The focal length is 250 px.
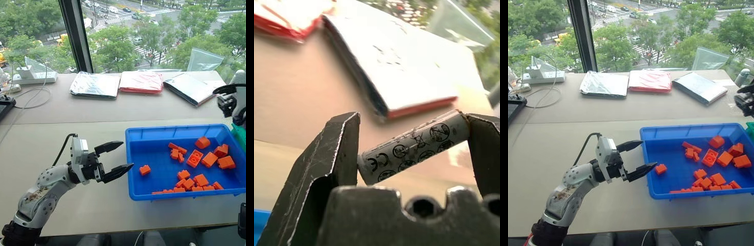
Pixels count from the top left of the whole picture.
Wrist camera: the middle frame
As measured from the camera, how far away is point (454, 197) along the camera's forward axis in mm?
58

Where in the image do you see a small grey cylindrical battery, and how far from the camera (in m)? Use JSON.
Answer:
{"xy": [414, 146], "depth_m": 0.102}

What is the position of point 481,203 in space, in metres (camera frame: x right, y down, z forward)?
(0.024, 0.019, 0.057)

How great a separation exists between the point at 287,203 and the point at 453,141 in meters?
0.067

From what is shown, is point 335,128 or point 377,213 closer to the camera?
point 377,213

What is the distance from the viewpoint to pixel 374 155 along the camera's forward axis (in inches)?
3.98

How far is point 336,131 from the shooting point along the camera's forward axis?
0.263 ft

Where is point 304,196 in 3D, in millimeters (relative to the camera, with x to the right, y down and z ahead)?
(-18, 18, 62)

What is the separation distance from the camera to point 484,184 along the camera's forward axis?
8.4 centimetres

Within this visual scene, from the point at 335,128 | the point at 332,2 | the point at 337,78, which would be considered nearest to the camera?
the point at 335,128

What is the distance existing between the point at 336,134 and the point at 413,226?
0.037 m

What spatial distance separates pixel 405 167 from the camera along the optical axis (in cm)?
10.3

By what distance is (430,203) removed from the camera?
0.060 meters

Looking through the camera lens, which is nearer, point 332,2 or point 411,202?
point 411,202

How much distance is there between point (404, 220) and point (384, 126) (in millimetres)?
240

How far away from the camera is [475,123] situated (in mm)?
96

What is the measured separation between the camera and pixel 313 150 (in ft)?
0.237

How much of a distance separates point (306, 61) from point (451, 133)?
257 mm
